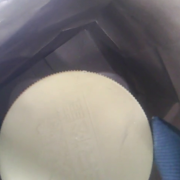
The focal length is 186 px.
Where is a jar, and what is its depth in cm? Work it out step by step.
Location: (74, 127)
Edges: (1, 125), (149, 125)
Span in pixels = 149 − 1 = 148 px
Real span ≈ 7.2 cm
Depth = focal length × real span ÷ span in pixels = 186 × 7.2 ÷ 148 = 9.0 cm
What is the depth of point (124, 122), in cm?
9.3
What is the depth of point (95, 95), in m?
0.094
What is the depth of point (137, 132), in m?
0.092
